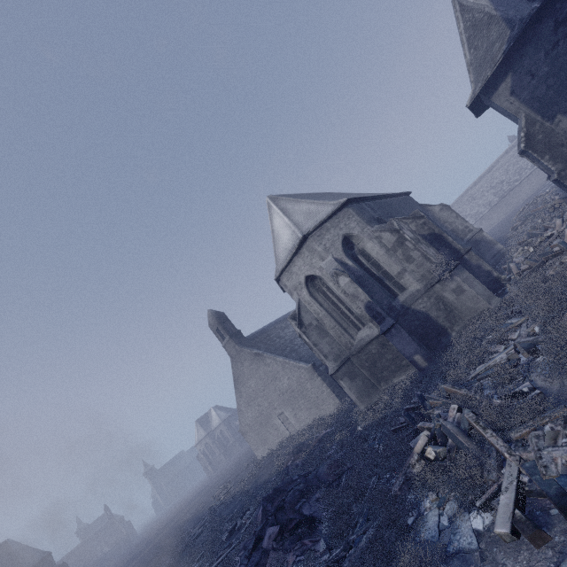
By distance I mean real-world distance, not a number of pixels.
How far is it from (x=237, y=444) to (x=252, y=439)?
151 feet

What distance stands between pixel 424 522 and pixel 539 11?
53.6 ft

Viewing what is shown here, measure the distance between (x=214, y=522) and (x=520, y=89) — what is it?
26.5 metres

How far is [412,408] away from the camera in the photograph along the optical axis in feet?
26.4

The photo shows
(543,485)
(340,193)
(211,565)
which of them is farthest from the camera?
(340,193)

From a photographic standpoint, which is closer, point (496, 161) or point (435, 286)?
point (435, 286)

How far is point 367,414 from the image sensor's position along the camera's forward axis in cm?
1144

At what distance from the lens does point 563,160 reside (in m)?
12.1

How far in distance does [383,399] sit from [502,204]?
2281 inches

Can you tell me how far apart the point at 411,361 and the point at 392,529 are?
6174 mm

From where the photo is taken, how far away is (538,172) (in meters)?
48.2

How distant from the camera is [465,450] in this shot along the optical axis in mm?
4969

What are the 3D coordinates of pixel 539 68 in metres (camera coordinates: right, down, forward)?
(10.13, -8.48, 11.20)

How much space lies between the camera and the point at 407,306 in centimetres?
1177

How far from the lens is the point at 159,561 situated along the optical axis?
19953 millimetres

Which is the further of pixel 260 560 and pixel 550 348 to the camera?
pixel 260 560

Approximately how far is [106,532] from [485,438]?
10877 centimetres

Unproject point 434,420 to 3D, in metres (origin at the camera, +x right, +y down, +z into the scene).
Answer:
(3.20, 2.90, 6.01)

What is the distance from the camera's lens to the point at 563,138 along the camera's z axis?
12.0 metres

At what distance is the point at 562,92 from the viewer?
1113 cm

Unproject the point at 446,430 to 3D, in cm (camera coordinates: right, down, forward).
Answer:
(319, 288, 557)

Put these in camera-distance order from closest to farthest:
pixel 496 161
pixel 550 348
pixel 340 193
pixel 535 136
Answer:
1. pixel 550 348
2. pixel 535 136
3. pixel 340 193
4. pixel 496 161

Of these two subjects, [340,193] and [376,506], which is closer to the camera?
[376,506]
